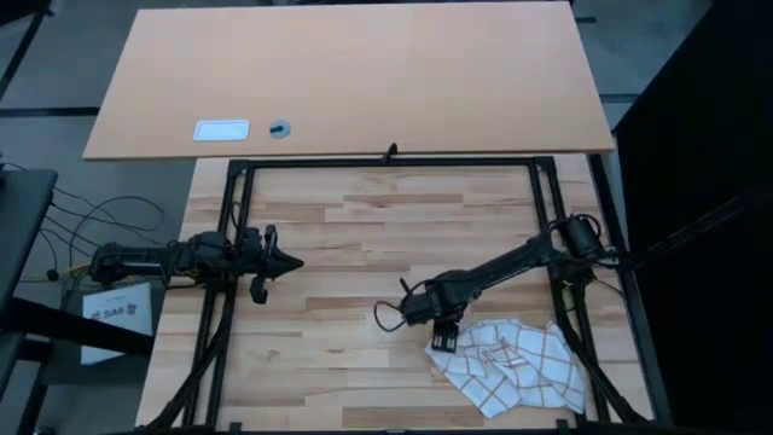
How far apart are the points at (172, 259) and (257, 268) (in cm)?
18.7
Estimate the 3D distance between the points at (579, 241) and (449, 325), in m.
0.36
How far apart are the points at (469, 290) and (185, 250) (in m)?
0.62
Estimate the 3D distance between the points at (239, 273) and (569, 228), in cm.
69.7
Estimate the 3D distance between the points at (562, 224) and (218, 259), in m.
0.69
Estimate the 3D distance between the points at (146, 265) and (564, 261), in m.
0.87
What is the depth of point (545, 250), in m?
0.66
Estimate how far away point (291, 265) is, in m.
0.88
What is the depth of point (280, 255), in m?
0.88
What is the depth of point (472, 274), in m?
0.72
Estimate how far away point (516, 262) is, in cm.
68.0
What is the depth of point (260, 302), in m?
0.84
